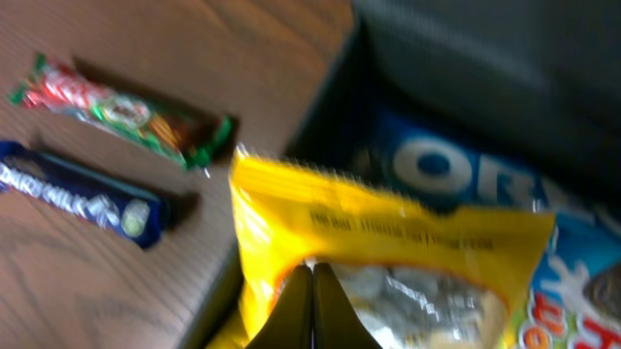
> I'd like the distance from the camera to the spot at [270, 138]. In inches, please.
7.2
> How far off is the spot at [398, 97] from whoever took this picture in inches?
5.3
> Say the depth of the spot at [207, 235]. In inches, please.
7.7
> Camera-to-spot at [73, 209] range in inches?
7.2
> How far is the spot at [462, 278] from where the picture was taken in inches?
3.9
